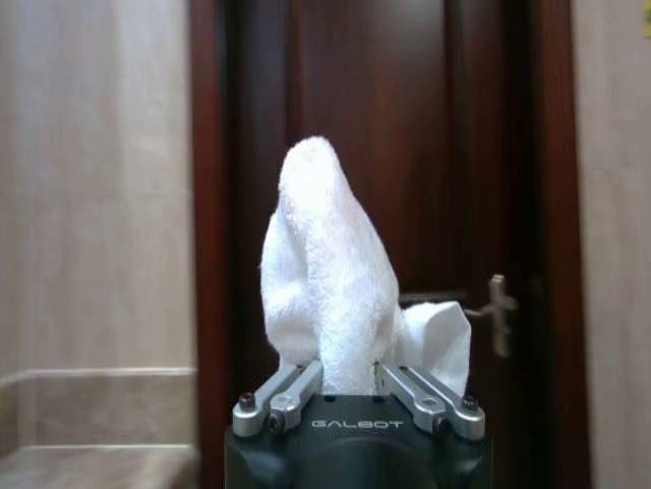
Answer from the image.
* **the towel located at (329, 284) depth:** 16 cm.
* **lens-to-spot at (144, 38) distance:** 74 cm.
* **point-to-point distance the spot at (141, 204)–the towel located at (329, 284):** 70 cm.
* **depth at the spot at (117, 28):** 74 cm.
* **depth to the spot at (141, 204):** 72 cm.
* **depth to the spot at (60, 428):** 69 cm.
